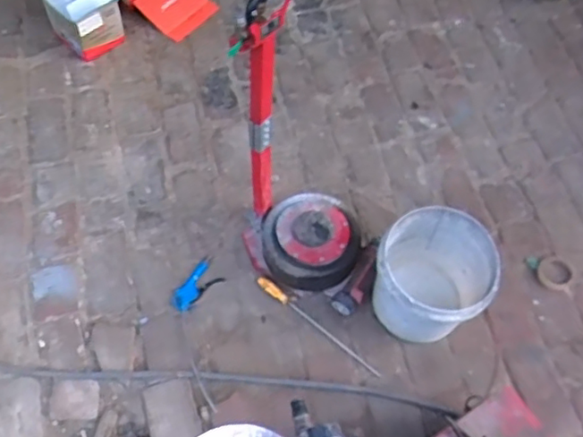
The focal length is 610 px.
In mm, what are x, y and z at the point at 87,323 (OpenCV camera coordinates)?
(-502, 258, 1498)

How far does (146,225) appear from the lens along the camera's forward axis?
5.339ft

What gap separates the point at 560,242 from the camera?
5.359 ft

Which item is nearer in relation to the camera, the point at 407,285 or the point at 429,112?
the point at 407,285

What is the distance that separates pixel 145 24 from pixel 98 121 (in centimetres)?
39.1

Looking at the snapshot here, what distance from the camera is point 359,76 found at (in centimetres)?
192.4

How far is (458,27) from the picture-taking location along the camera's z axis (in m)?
2.040

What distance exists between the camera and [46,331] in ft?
4.863

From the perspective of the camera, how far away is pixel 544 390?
146.2cm

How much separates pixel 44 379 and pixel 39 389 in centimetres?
2.4

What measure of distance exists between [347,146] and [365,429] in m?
0.792

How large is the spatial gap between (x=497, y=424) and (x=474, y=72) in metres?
1.191

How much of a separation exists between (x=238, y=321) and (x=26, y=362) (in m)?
0.510

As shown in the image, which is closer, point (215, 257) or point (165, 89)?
point (215, 257)

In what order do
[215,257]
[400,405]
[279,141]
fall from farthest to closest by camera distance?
[279,141], [215,257], [400,405]

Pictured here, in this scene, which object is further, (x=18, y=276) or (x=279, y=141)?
(x=279, y=141)

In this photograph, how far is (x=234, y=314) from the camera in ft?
4.959

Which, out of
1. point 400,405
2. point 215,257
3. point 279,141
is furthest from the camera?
point 279,141

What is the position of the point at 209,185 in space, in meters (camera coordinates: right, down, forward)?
(-0.228, -0.091, 1.702)

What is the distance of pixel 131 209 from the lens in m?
1.646

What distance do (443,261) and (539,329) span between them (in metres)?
0.298

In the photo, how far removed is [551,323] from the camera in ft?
5.041

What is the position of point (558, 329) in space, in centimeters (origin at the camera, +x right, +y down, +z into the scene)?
(67.0, 27.7, 153.2)
